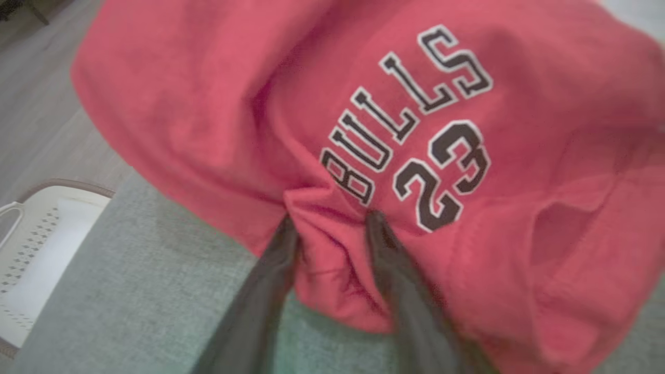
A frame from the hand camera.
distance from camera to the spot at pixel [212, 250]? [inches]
Approx. 4.7 in.
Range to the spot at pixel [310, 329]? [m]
Approx. 0.097 m.
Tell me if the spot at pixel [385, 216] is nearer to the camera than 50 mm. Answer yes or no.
No.
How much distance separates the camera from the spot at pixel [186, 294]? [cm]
Approx. 11.2 cm.
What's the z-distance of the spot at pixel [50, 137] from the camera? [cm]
Approx. 69.5 cm.
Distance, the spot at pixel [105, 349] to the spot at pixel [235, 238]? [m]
Approx. 0.077 m.
